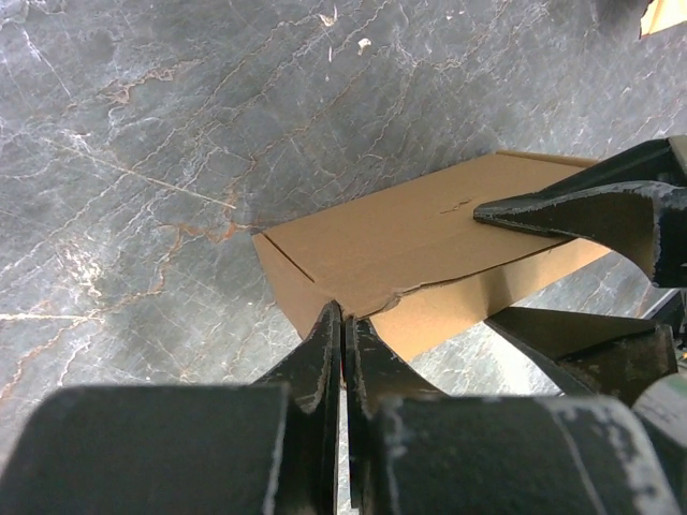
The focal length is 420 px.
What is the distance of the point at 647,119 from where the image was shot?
1.221 feet

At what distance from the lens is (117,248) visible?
0.698ft

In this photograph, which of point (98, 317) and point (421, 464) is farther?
point (98, 317)

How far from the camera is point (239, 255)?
0.241m

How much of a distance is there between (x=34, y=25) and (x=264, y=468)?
0.231 m

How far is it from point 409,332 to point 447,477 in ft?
0.484

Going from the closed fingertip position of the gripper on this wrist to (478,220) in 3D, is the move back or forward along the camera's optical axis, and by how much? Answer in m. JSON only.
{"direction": "forward", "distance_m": 0.053}

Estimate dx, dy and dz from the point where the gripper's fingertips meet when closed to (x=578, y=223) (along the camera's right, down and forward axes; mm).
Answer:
(87, -32, 6)

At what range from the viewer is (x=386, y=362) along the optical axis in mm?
91

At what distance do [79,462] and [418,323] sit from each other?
0.153 metres

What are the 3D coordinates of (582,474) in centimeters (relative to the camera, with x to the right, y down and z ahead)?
(1.7, 1.5, 3.0)

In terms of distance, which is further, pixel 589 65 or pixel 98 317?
pixel 589 65

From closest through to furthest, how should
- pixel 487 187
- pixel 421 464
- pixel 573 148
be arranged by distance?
pixel 421 464
pixel 487 187
pixel 573 148

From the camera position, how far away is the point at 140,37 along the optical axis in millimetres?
198

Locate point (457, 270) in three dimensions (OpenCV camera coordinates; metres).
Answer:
(0.043, 0.005, 0.169)

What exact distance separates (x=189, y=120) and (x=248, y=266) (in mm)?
84

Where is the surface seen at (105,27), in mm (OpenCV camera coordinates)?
(-112, -106, 192)

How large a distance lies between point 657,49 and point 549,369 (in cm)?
34.4

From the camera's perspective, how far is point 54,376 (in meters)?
0.213

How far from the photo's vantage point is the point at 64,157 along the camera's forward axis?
0.195 metres

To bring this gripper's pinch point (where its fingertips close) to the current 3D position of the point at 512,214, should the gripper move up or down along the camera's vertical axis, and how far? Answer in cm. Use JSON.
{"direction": "up", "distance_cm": 3.8}

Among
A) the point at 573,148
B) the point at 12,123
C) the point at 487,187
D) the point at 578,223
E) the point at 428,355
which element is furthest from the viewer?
the point at 573,148

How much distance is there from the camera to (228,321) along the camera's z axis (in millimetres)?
246

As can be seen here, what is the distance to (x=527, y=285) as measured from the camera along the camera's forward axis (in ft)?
0.677

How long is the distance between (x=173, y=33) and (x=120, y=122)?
0.166 feet

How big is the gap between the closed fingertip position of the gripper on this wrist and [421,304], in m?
0.037
